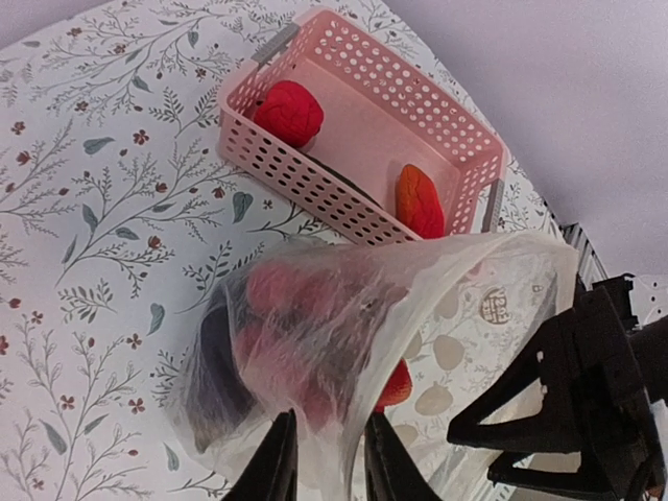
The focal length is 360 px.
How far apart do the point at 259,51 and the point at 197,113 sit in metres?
0.097

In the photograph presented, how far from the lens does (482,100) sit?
0.577 m

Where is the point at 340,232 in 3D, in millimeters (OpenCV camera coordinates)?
(10, -14, 361)

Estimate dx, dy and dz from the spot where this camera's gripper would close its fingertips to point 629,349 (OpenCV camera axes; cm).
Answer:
(11.2, -1.3, 0.3)

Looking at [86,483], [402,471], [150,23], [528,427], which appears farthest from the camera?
[150,23]

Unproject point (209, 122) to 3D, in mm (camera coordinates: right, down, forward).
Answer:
(-126, -128, 340)

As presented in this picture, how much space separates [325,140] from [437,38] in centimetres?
36.3

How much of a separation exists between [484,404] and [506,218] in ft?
1.313

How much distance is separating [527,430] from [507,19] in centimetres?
60.0

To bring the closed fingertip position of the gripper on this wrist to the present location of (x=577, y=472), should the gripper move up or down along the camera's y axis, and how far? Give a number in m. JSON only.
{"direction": "down", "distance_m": 0.063}

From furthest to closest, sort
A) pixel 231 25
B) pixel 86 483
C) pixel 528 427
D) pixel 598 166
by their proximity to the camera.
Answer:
pixel 598 166, pixel 231 25, pixel 86 483, pixel 528 427

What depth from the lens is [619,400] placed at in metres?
0.088

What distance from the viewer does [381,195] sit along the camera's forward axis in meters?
0.398

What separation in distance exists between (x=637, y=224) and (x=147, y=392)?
0.809 m

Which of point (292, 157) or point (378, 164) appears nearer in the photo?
point (292, 157)

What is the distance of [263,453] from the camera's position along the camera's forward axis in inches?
2.76

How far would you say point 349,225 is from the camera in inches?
13.38

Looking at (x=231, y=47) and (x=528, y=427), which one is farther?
(x=231, y=47)

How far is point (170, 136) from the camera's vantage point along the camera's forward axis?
0.319 meters

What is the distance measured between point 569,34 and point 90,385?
0.750 m

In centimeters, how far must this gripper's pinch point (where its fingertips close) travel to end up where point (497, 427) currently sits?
9.6

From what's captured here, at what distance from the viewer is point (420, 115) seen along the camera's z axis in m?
0.422

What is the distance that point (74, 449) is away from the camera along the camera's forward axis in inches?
8.20

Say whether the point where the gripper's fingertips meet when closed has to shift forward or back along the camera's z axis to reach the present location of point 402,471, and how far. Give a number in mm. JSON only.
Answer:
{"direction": "back", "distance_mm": 30}

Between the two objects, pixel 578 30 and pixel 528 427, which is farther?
pixel 578 30

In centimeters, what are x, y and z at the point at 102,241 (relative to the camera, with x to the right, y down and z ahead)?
(-20.0, -0.4, 26.8)

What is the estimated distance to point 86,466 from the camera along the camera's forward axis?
20.8cm
